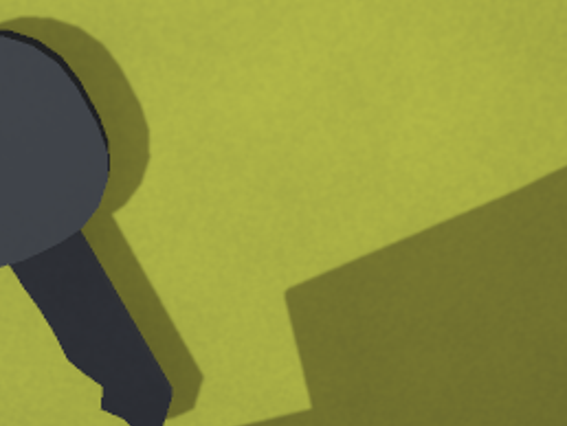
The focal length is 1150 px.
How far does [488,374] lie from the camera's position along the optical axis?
12.7 centimetres

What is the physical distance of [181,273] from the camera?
120mm

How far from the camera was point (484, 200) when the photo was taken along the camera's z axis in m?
0.120

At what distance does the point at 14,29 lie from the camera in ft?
0.359

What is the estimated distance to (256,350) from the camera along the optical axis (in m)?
0.123

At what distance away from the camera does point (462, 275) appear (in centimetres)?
12.3

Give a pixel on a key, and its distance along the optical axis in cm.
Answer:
[14,194], 11.2 cm
